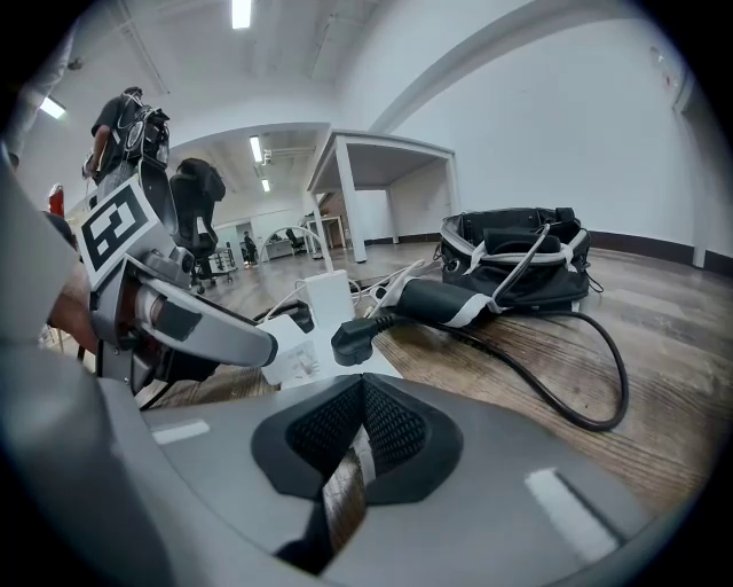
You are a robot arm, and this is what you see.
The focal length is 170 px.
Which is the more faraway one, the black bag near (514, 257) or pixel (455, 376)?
black bag near (514, 257)

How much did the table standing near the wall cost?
The price of the table cannot be determined from the photo.

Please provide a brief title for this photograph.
Gripper Near a Power Plug on the Floor

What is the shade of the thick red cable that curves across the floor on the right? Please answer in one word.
Black

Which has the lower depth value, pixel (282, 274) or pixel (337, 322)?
pixel (337, 322)

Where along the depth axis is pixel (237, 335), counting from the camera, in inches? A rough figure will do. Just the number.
4

